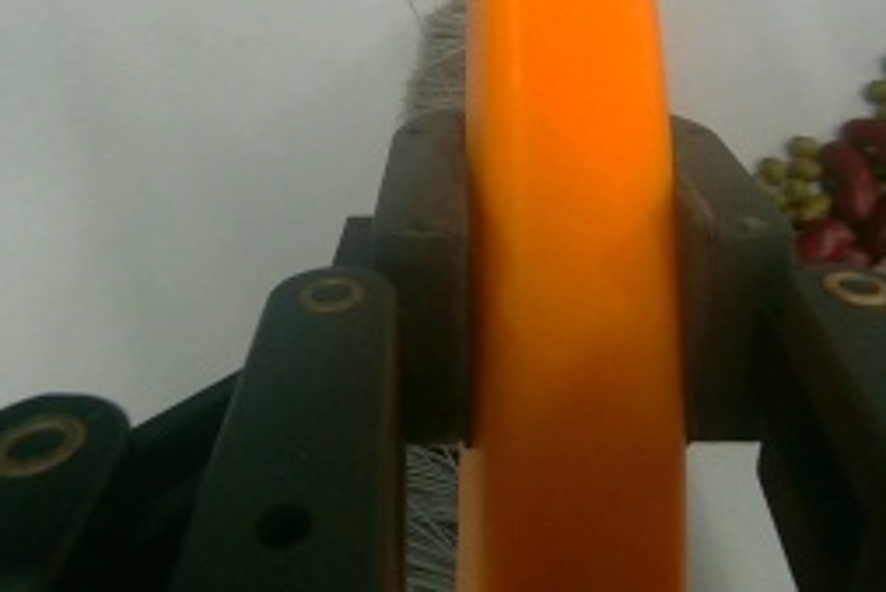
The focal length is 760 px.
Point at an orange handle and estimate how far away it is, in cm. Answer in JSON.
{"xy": [572, 464], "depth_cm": 8.0}
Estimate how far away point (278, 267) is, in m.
0.147
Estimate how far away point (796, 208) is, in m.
0.138
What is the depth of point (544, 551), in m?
0.079
